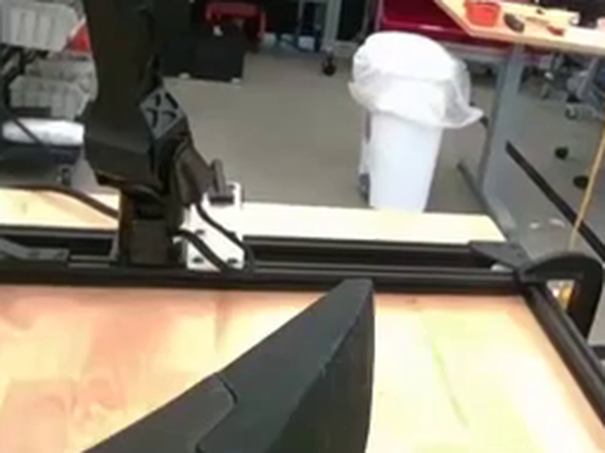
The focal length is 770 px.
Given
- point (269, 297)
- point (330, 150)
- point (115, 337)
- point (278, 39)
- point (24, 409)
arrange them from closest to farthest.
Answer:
1. point (24, 409)
2. point (115, 337)
3. point (269, 297)
4. point (330, 150)
5. point (278, 39)

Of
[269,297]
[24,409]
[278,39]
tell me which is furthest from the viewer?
[278,39]

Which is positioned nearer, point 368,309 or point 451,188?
point 368,309

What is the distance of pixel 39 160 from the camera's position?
2841 millimetres

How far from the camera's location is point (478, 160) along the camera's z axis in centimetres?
337.0

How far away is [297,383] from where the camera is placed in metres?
0.075

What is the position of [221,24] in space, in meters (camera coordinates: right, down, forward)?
(-0.430, -1.123, 4.333)

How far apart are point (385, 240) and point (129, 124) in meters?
0.288

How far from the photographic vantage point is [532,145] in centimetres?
375.0

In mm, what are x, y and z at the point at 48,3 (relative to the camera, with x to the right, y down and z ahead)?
(-838, -755, 2712)

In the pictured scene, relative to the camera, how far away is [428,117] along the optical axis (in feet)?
8.732

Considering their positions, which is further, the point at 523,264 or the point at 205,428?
the point at 523,264

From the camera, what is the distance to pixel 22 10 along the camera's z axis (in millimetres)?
2679

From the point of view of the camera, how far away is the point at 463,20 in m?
2.532

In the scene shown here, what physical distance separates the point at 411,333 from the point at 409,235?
168 millimetres

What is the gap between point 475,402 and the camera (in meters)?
0.601

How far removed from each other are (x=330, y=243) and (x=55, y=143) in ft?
7.402

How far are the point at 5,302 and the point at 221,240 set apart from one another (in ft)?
0.599

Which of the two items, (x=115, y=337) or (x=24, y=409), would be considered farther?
(x=115, y=337)

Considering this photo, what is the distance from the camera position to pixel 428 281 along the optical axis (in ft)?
2.413

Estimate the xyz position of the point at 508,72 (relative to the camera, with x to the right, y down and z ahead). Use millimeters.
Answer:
(796, -593, 2844)

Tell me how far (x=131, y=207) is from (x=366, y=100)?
2.179 meters

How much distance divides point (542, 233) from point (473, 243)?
2.202 meters
